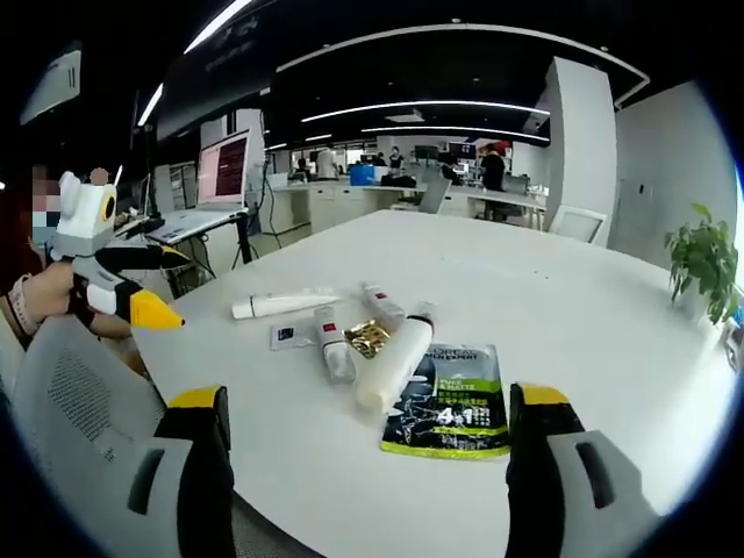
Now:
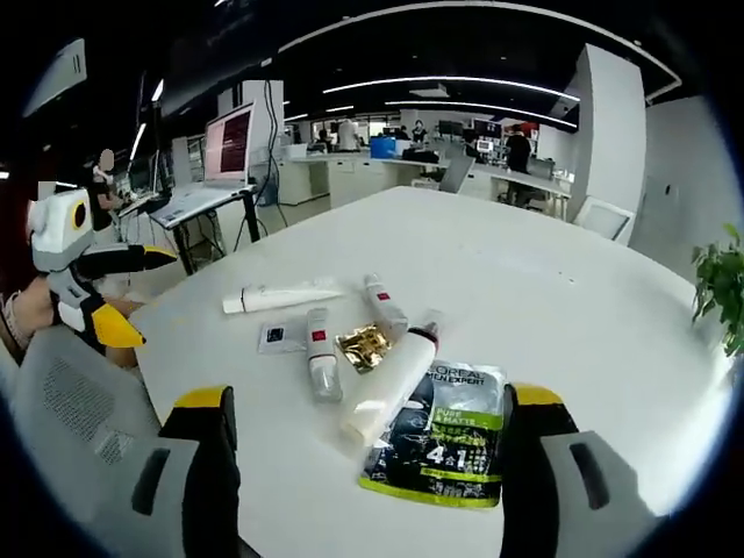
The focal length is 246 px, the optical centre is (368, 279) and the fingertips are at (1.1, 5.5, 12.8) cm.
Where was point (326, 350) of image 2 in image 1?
[337, 338]
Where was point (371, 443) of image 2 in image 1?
[387, 411]
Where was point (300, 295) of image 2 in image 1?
[304, 301]
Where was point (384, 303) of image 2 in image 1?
[382, 301]
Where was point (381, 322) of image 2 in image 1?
[381, 317]
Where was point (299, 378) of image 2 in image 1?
[313, 366]
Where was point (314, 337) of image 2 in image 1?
[325, 329]
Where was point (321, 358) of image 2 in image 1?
[334, 344]
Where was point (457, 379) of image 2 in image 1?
[453, 357]
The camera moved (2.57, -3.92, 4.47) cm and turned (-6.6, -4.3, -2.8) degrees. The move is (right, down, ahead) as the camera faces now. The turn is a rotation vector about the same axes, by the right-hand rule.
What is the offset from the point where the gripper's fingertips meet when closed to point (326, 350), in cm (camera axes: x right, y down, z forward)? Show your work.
In image 1: (337, 338)
Lens distortion: small
With the camera's turn undone = (337, 338) rotated by (6.6, 4.3, 2.8) degrees = (354, 307)
Shift in y = 307 − 350 = -43 px
Pixels from centre = 307 − 279 = 28 px
Depth = (focal length × move down − pixels from centre × move ahead) ÷ shift = (246 × (-3.92) − 28 × 4.47) ÷ (-43) = (-964.32 − 125.16) ÷ (-43) = -1089.48 ÷ (-43) = 25.3 cm
Right of the camera ≈ -4.6 cm
Down from the camera ≈ 7.7 cm
From the fingertips = (right, down, depth) − fingertips = (-4.6, 7.7, 25.3) − (1.1, 5.5, 12.8) = (-5.7, 2.2, 12.5) cm
Would the fingertips close on that exact spot? no
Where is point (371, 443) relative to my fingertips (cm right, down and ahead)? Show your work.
In image 1: (387, 411)
Lens distortion: too large to triangulate
Estimated depth ≈ 17.3 cm
Right of the camera ≈ 0.2 cm
Down from the camera ≈ 13.8 cm
From the fingertips = (right, down, depth) − fingertips = (0.2, 13.8, 17.3) − (1.1, 5.5, 12.8) = (-0.9, 8.3, 4.5) cm
Would the fingertips close on that exact spot? no
